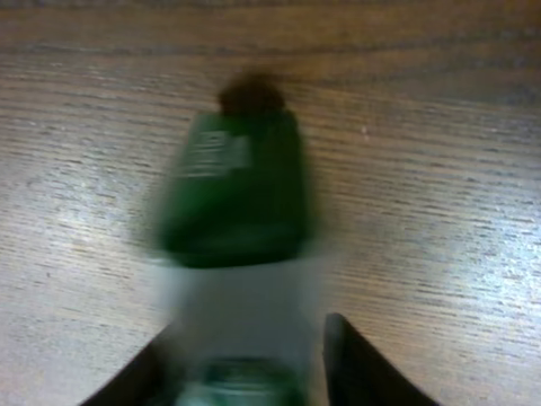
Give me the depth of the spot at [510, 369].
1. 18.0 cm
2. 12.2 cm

2.

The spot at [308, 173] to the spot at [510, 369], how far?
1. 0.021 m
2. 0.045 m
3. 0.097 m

3.

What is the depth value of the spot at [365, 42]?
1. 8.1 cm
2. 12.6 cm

1.

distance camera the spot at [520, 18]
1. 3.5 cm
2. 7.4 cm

2.

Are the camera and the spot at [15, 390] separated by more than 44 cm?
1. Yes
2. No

2.

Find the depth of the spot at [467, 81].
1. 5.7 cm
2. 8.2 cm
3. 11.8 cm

2.

